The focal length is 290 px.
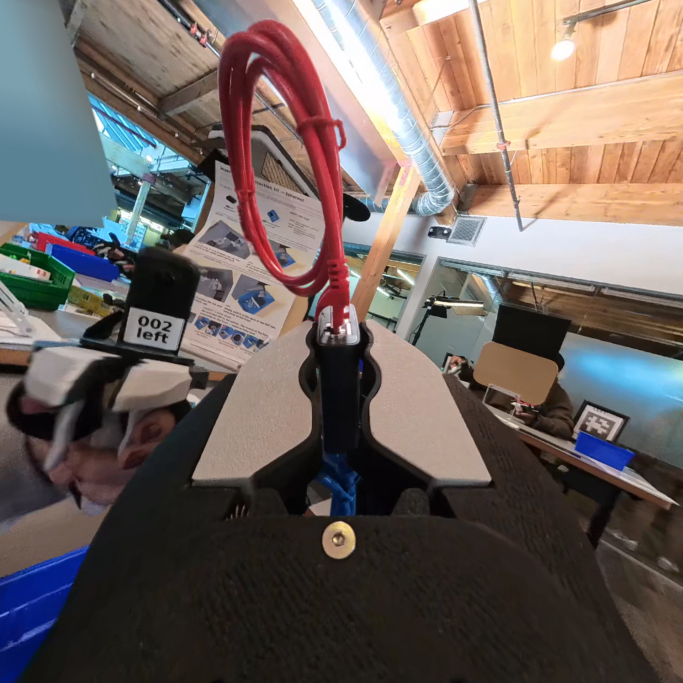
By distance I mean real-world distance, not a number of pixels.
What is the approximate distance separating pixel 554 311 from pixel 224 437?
4.304 metres

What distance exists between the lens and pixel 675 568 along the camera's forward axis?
246.9cm

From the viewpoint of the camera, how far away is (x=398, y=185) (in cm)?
313.7

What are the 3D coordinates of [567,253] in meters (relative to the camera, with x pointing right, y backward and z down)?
(2.548, -3.230, -0.997)

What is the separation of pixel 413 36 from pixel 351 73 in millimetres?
651

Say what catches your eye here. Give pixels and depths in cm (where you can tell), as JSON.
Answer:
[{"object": "small box", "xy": [338, 388], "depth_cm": 12.1}, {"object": "blue cable", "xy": [338, 484]}, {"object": "blue bin", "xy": [33, 609], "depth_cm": 20.4}, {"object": "red cable", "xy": [281, 155]}, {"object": "printed paper sheet", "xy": [255, 266]}]

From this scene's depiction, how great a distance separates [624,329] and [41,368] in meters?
4.165

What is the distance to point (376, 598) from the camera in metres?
0.043

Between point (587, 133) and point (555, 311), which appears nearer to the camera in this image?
point (587, 133)

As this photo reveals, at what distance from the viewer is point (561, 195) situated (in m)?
3.286

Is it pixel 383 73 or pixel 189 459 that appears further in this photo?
pixel 383 73

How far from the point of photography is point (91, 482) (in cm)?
17.9

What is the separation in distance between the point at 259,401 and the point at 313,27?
2.908 m

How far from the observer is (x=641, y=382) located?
9.000ft

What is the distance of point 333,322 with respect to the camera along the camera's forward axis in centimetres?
11.5

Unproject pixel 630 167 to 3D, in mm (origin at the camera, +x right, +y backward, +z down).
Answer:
(2787, -2766, -1678)

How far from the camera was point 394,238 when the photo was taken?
10.527 feet

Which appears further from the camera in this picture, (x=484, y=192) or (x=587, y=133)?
(x=484, y=192)
